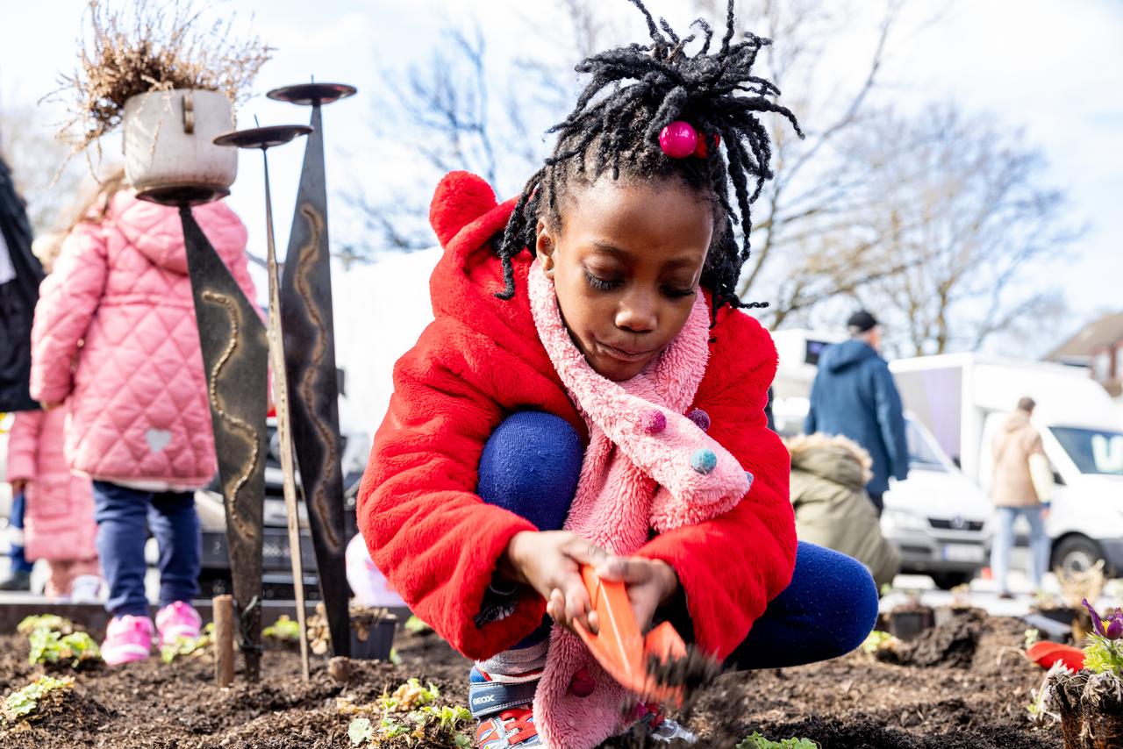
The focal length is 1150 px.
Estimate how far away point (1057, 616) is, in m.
4.918
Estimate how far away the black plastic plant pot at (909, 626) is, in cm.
496.1
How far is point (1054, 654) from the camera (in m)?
3.365
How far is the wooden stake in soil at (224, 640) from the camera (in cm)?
323.6
